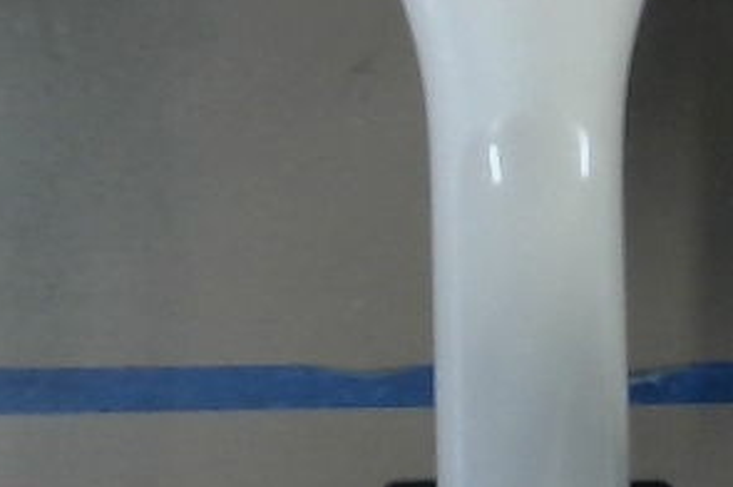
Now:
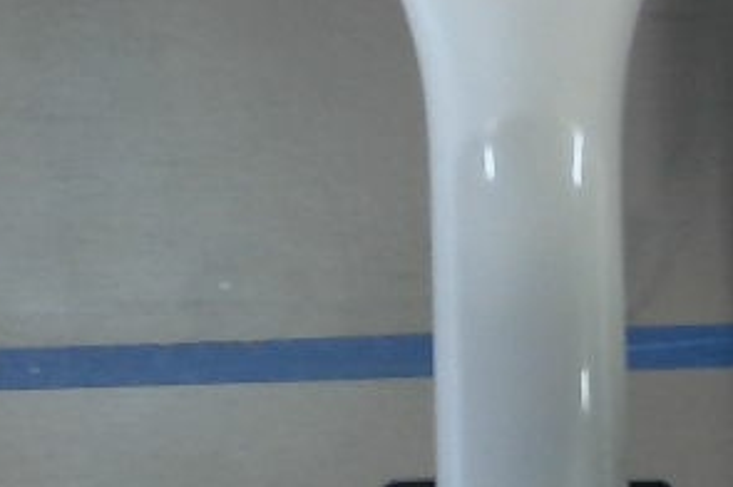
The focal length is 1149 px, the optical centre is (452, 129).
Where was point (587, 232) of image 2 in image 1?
moved
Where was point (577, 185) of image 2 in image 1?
moved
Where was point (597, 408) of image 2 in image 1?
moved
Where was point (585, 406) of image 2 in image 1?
moved
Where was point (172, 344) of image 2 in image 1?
out of view
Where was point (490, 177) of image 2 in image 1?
moved
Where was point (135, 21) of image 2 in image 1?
out of view
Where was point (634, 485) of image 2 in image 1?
on the gripper
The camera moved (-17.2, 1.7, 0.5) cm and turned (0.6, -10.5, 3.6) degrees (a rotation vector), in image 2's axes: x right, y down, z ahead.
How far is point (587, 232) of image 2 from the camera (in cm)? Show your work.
In image 1: it moved, so can't triangulate
Depth by eye ≈ 13.9 cm
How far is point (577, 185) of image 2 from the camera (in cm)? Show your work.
In image 1: it moved, so can't triangulate
Depth by eye ≈ 13.8 cm
